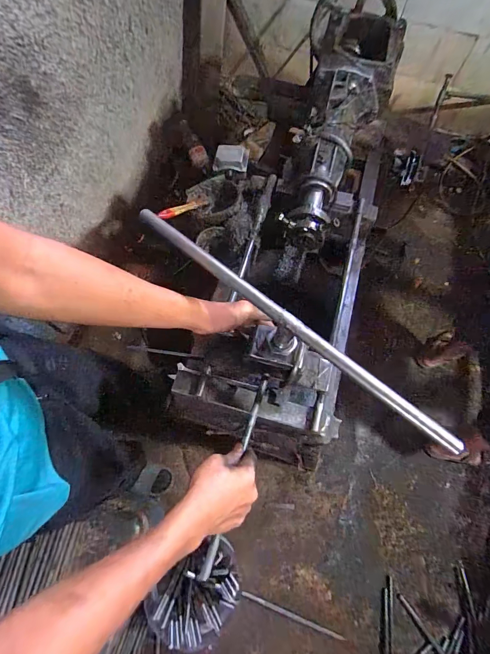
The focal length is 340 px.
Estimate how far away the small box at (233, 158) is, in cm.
87.8
